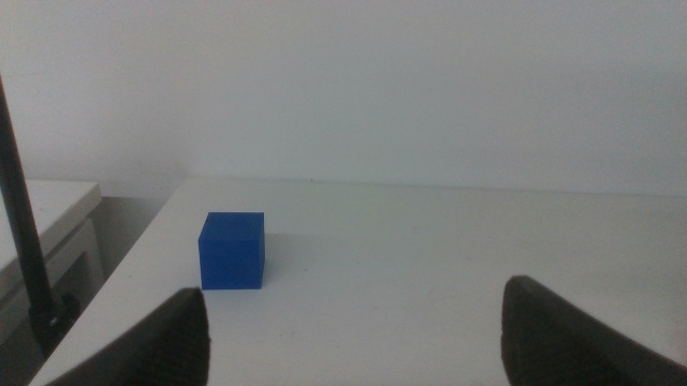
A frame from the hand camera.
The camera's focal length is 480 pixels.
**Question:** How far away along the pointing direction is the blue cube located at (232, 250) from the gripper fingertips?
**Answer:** approximately 27.2 centimetres

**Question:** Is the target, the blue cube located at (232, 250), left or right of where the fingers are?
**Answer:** left

